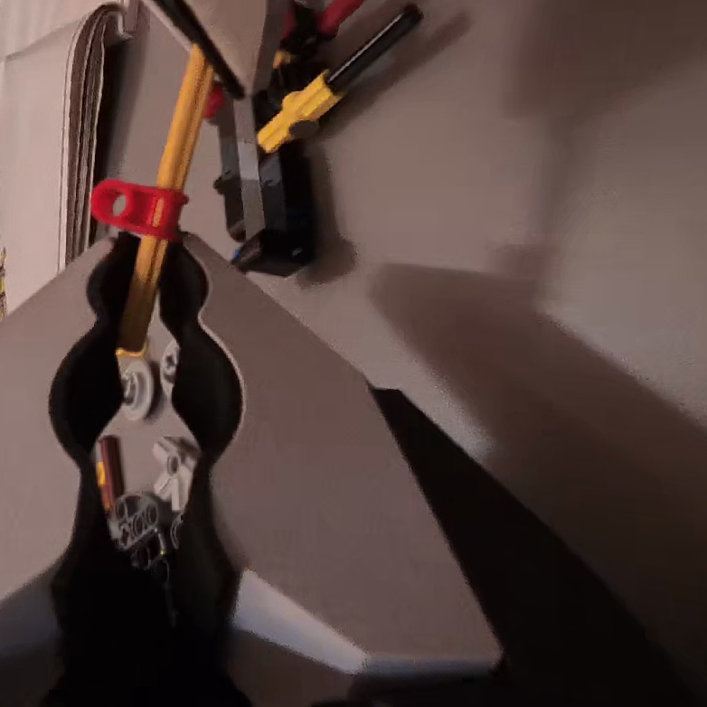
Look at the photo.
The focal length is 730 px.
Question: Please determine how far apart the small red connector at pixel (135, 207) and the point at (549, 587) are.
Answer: 0.079 m

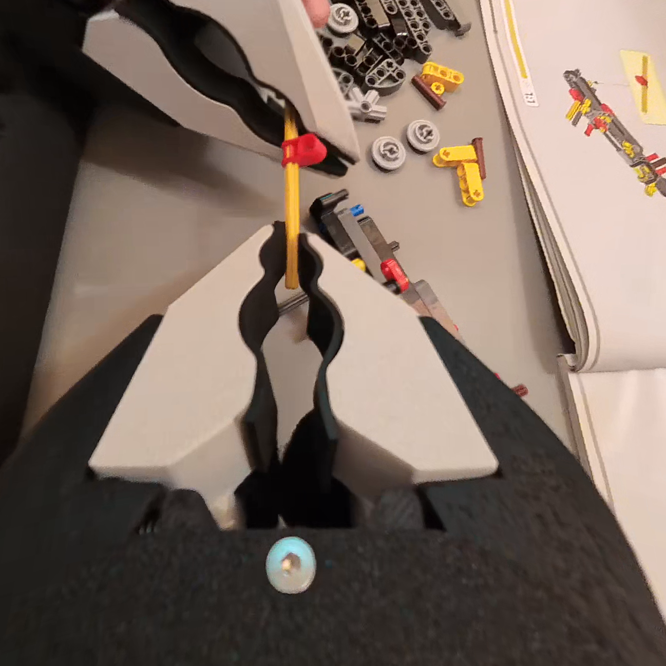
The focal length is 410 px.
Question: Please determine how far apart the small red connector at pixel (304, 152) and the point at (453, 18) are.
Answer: 0.174 m

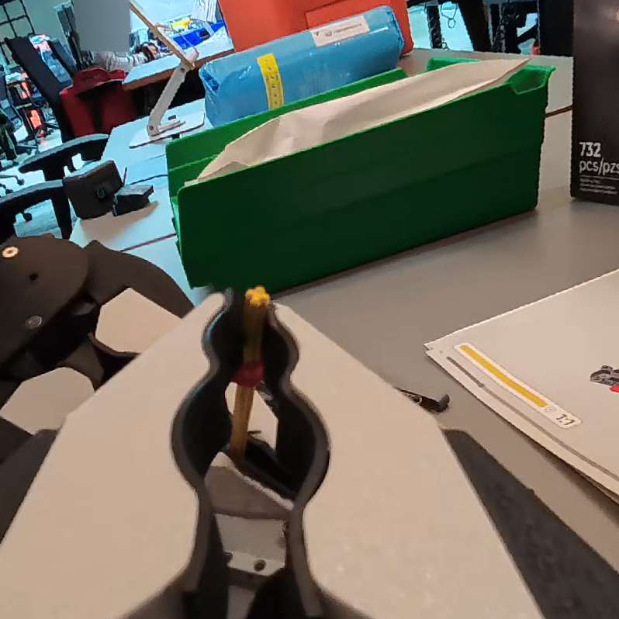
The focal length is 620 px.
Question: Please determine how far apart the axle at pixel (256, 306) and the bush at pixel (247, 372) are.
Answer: 0.015 m

